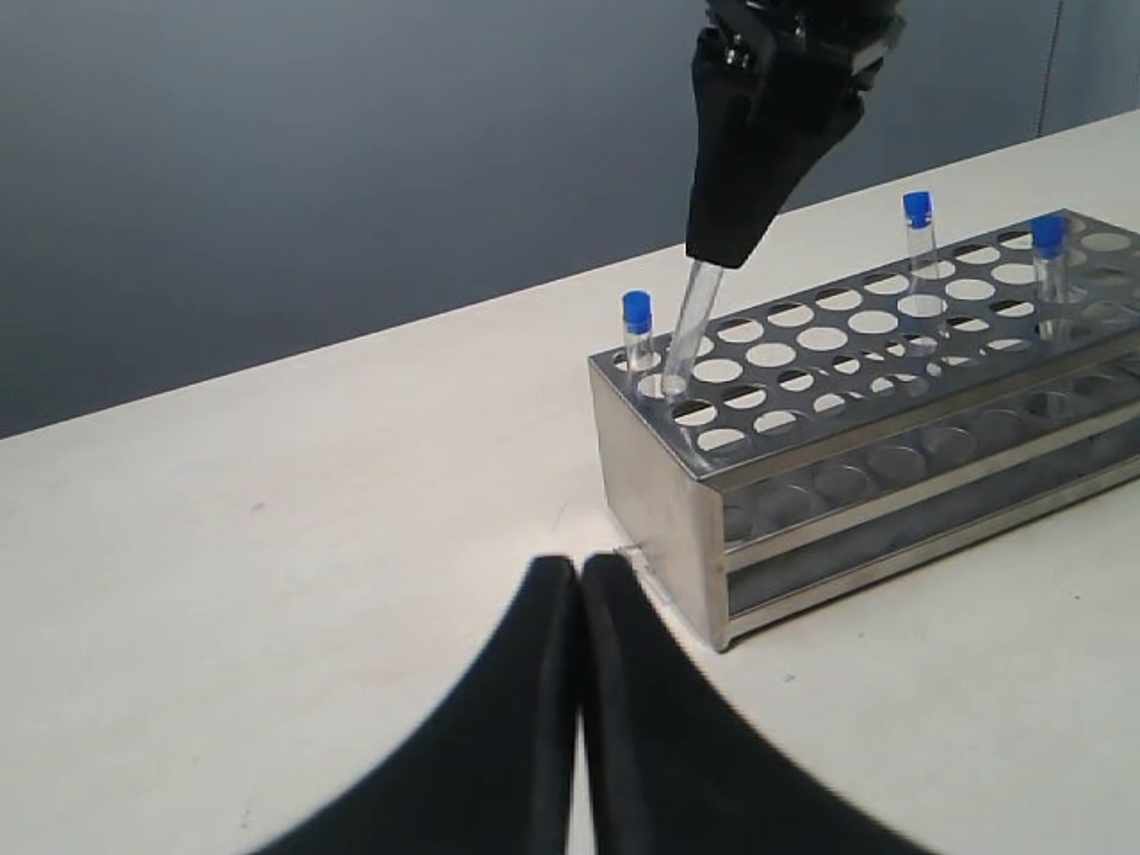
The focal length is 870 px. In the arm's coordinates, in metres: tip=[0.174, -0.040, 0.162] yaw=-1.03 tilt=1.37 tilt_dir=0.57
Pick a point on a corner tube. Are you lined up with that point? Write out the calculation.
Corner tube: pixel (636, 344)
Where the gripper would land if lowered vertically: below the picture
Offset right in the picture ≈ 0.016 m
Offset up in the picture ≈ 0.252 m
Picture right, in the arm's axes = (cos(yaw), sin(yaw)) = (cos(-1.03), sin(-1.03)) = (0.515, -0.857)
Picture up, in the arm's axes = (-sin(yaw), cos(yaw)) = (0.857, 0.515)
Move = offset right × picture right + offset up × picture up = 0.016 × (0.515, -0.857) + 0.252 × (0.857, 0.515) = (0.224, 0.116) m
Goal = tip + move = (0.174, -0.040) + (0.224, 0.116) = (0.398, 0.076) m
Distance to move = √(0.224² + 0.116²) = 0.252 m
Lined up (within 0.02 m)? 0.252 ≥ 0.02, so no
